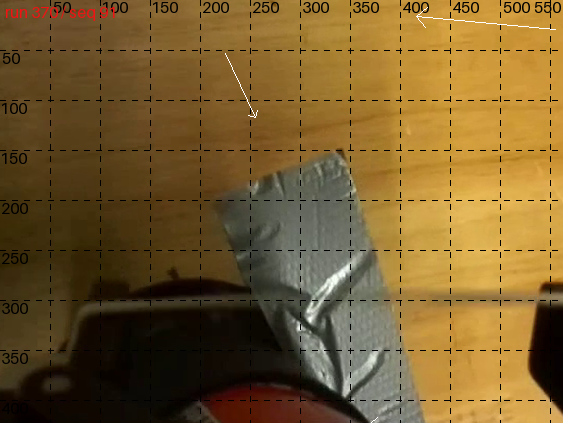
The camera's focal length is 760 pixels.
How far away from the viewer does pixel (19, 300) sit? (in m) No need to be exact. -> approximately 0.24 m
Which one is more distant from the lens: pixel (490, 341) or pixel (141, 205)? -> pixel (490, 341)
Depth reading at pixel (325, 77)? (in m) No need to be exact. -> approximately 0.26 m
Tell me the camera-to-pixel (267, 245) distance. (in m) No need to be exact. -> approximately 0.26 m
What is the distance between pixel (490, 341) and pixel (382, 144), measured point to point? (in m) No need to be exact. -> approximately 0.09 m
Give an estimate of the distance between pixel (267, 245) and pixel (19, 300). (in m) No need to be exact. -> approximately 0.08 m
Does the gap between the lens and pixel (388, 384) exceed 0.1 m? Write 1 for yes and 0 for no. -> 1
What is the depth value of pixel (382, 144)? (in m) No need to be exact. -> approximately 0.27 m
